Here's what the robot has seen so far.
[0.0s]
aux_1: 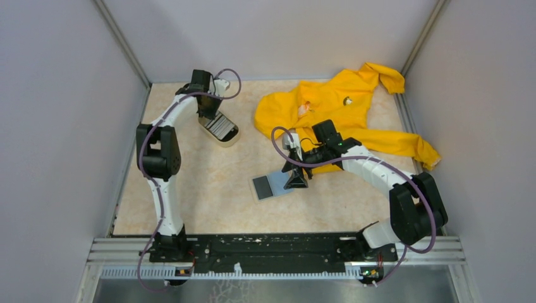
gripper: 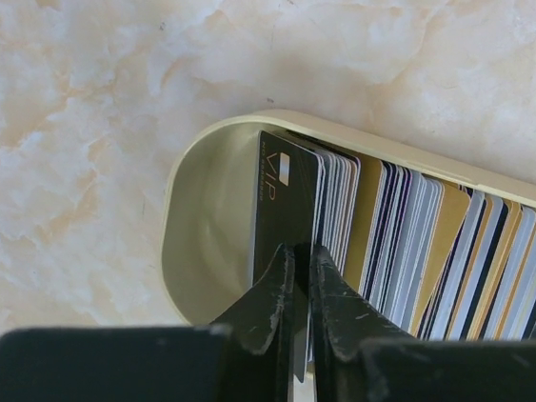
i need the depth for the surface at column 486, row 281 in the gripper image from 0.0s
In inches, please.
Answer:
5.9
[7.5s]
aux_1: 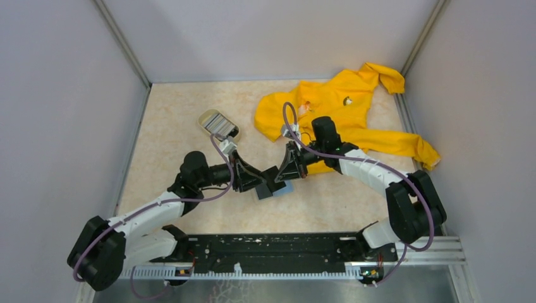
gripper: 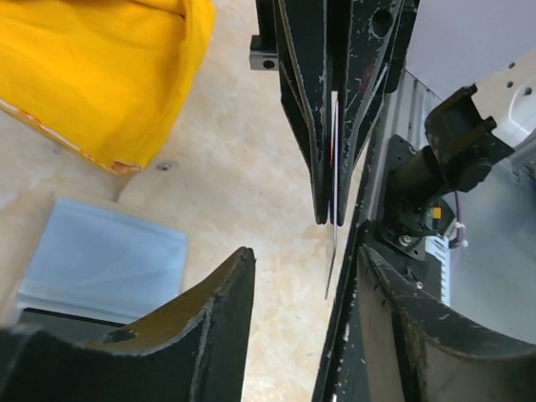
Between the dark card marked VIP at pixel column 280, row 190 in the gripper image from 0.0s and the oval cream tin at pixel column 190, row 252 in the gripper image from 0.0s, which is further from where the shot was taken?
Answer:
oval cream tin
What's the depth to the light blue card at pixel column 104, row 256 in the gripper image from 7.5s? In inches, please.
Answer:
11.5
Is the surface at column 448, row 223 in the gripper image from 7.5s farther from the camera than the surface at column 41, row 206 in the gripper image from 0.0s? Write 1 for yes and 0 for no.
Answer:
1
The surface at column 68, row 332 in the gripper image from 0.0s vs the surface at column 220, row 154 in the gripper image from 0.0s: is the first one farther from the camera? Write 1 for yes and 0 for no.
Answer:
0
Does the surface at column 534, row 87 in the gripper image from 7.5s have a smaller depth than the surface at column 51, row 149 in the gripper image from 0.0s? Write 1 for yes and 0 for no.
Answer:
0
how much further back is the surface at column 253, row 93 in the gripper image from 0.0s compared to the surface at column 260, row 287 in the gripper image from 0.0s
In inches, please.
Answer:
3.1
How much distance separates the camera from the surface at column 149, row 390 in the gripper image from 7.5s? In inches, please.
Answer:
2.0
